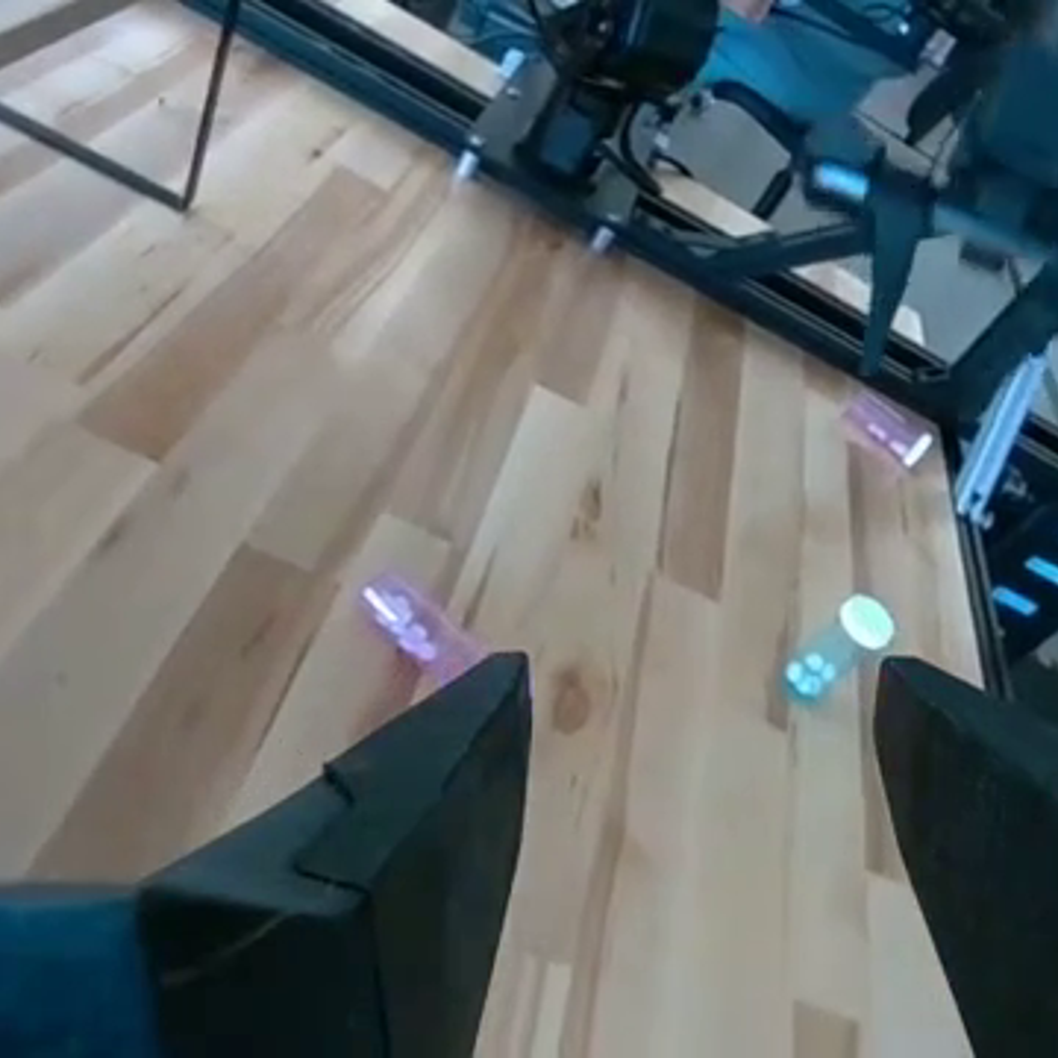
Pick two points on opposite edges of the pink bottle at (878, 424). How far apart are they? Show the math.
Actual size: about 7.1 cm
Edges: (846, 406), (926, 451)
Apparent size = sqrt((926 - 846)^2 + (451 - 406)^2) = 92 px
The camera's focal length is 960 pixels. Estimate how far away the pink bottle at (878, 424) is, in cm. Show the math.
Depth = focal length * actual size / apparent size = 960 * 7.1 / 92 = 74.1 cm
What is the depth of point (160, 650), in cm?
34.5
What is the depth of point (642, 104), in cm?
66.6
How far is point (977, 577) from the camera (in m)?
0.66
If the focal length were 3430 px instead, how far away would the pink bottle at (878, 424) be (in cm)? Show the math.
Depth = focal length * actual size / apparent size = 3430 * 7.1 / 92 = 264.7 cm
